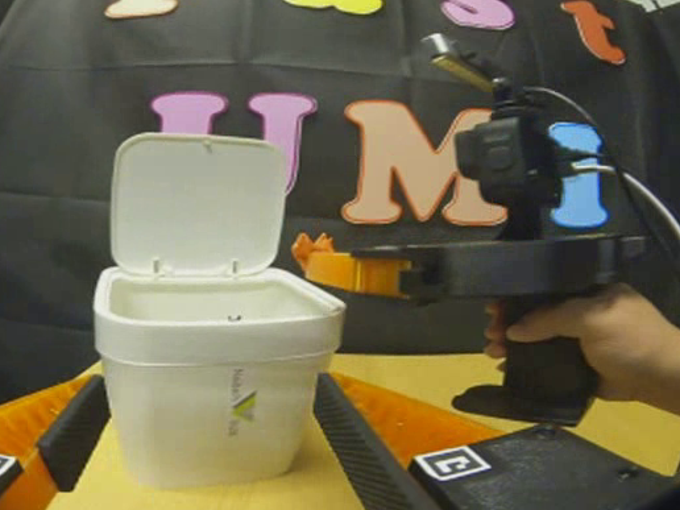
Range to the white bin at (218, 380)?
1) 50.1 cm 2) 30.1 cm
2
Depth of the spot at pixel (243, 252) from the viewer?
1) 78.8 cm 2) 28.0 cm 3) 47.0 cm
3
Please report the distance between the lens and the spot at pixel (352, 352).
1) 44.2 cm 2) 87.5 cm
2
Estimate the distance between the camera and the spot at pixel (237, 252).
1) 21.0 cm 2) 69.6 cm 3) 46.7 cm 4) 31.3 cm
3
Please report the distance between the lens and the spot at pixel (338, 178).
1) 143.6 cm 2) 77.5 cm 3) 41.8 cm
2
